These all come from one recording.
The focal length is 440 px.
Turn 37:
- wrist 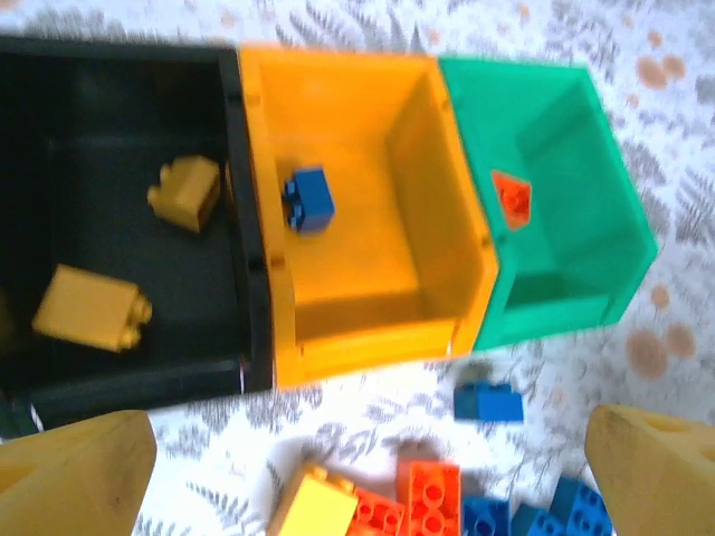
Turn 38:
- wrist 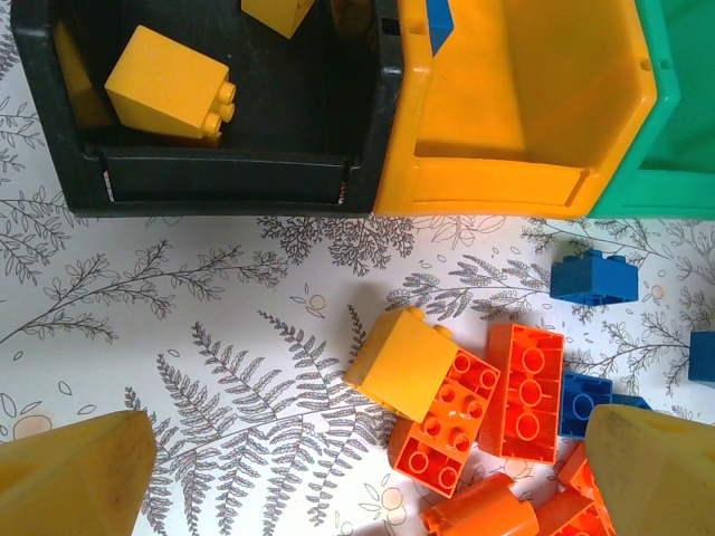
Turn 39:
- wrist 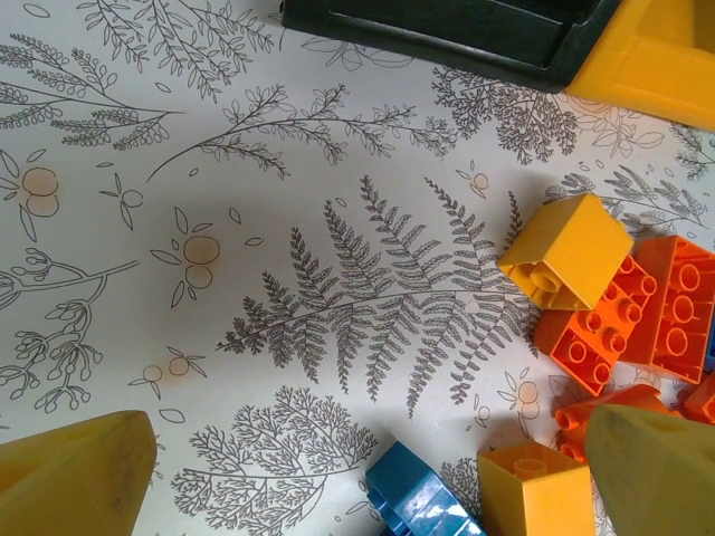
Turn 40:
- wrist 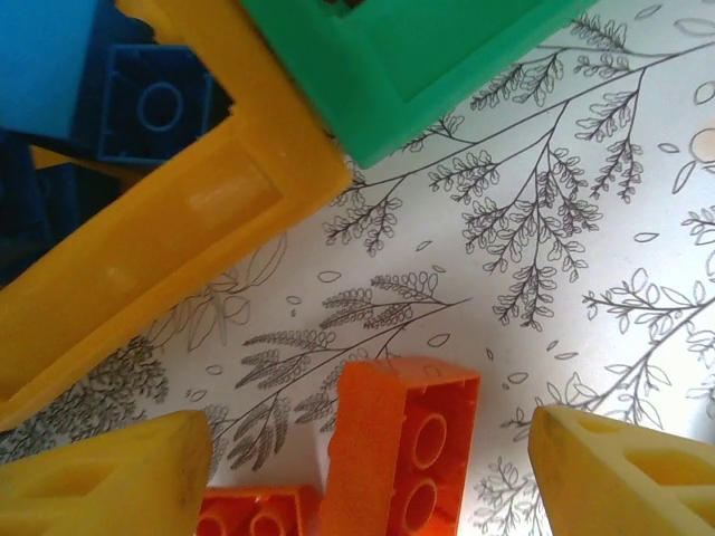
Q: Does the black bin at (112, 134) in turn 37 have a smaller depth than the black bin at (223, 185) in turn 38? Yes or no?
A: no
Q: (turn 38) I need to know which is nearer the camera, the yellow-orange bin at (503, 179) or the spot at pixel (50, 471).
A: spot at pixel (50, 471)
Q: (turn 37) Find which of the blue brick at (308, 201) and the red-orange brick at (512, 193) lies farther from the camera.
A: red-orange brick
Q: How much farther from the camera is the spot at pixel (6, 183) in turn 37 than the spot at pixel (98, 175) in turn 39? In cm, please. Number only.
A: 4.5
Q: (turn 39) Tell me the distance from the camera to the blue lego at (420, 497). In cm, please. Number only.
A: 15.0
